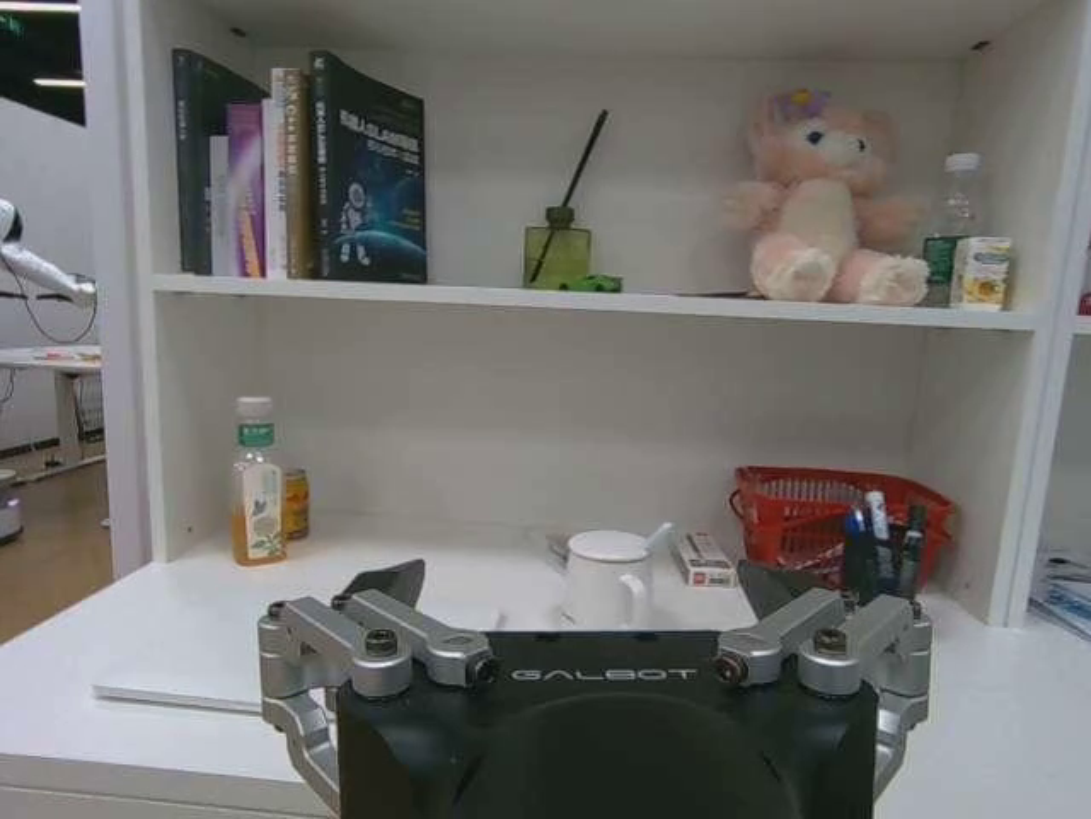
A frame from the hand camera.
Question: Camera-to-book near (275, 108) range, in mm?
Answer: roughly 749 millimeters

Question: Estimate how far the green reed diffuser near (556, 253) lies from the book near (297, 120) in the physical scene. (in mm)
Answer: roughly 351 millimeters

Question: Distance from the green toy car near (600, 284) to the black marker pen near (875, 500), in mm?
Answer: roughly 396 millimeters

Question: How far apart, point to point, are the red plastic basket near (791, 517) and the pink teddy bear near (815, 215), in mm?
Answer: roughly 361 millimeters

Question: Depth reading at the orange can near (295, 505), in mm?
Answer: roughly 886 millimeters

